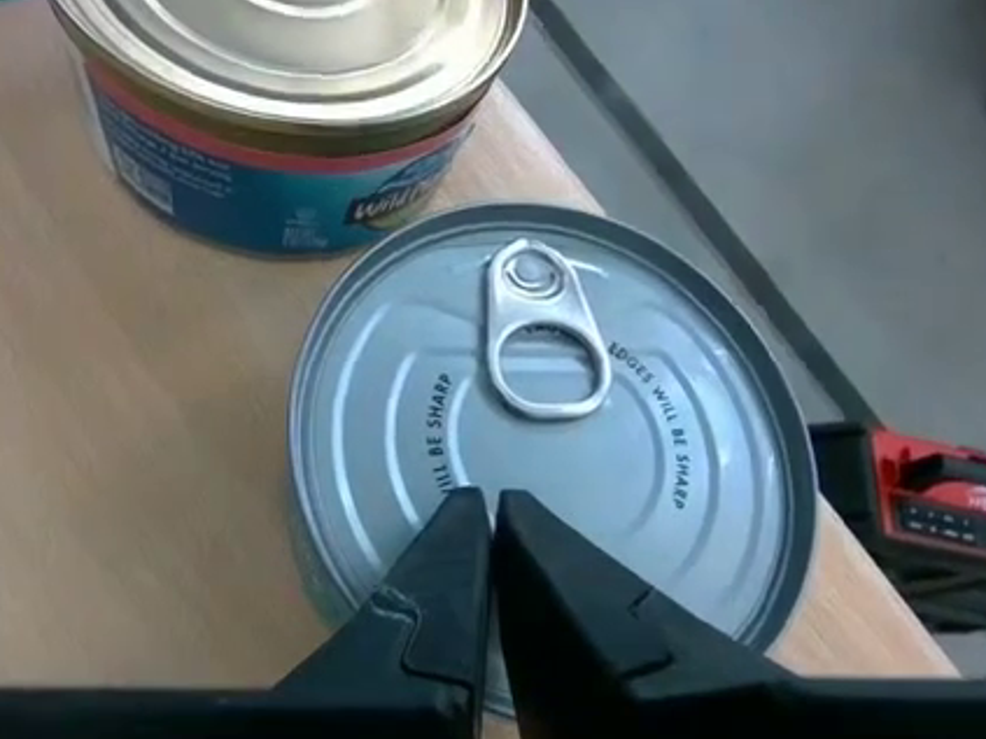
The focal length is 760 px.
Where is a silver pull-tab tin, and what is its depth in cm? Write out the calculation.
Location: (551, 444)
Opposite edges: (289, 400), (805, 437)
Size in the image = √((805 − 289)² + (437 − 400)²) = 517 px
Actual size ≈ 8.8 cm
Distance = focal length × actual size / size in the image = 760 × 8.8 / 517 = 12.9 cm
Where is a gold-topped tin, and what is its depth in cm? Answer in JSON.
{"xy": [290, 94], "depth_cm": 11.5}
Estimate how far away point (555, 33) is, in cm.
171.9
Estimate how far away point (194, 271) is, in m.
0.146
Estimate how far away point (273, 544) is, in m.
0.130
